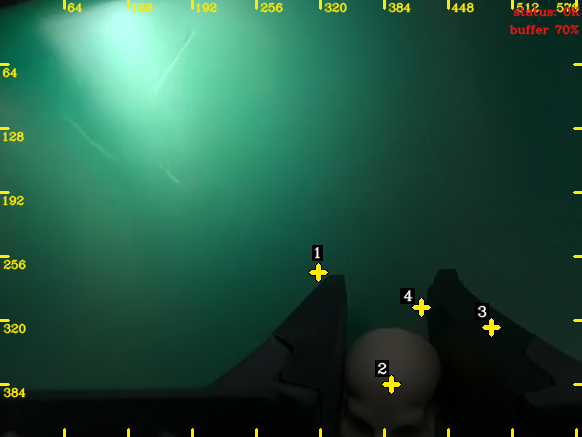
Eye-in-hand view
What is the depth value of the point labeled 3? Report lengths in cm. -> It's about 7.5 centimeters away.
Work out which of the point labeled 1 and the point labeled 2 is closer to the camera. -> The nearer one is the point labeled 2.
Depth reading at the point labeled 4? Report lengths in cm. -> It's about 9.9 centimeters away.
